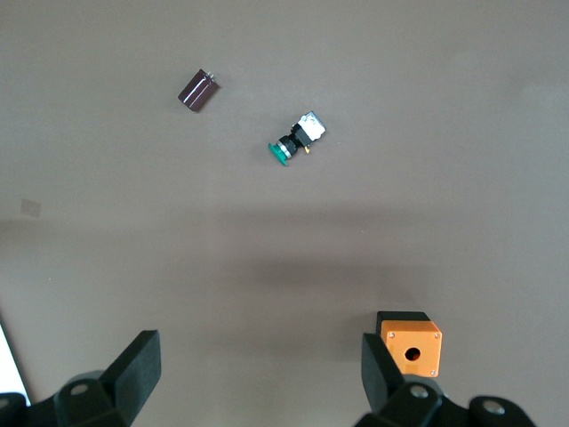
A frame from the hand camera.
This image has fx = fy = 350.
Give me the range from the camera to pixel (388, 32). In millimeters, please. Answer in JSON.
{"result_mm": 465}

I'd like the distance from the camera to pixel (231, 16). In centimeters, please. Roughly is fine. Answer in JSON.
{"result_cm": 47}

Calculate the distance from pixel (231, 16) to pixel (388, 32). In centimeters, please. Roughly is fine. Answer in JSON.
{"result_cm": 21}

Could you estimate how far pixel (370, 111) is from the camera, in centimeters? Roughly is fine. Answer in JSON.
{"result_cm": 48}

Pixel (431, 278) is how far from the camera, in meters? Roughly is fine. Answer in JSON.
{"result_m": 0.53}

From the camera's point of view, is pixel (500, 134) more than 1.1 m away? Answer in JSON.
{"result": false}

